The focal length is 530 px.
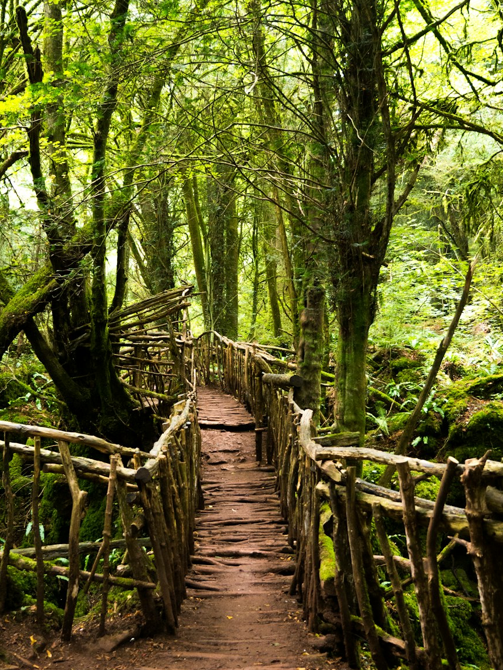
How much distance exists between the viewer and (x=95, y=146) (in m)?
6.55

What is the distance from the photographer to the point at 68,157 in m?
7.72

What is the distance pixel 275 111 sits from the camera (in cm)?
823

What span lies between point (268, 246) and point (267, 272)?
204 cm

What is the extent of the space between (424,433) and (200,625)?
4.14 meters

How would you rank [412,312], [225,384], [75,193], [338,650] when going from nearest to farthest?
1. [338,650]
2. [75,193]
3. [412,312]
4. [225,384]

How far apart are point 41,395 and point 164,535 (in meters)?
6.28

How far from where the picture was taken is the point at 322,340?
8079 millimetres

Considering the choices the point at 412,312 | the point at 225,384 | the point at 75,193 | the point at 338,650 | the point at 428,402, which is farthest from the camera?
the point at 225,384

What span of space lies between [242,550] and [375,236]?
11.9ft

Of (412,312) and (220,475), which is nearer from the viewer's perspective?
(220,475)

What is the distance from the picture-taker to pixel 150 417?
29.4ft

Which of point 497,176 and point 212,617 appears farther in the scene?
point 497,176

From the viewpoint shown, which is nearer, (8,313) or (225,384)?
(8,313)

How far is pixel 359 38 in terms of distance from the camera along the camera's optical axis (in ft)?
15.4

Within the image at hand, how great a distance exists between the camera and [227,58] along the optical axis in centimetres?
532

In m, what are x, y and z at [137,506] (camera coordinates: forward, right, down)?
(4.12, -0.90, 1.35)

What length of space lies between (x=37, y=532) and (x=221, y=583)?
2.15 metres

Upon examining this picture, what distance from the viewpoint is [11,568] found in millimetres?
4125

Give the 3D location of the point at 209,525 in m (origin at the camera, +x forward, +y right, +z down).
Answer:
(6.54, -0.52, 2.37)

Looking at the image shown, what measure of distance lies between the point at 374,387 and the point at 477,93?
524 centimetres

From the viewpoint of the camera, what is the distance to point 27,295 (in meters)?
7.46

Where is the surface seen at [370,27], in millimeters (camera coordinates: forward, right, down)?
(4687, 1032, -2677)
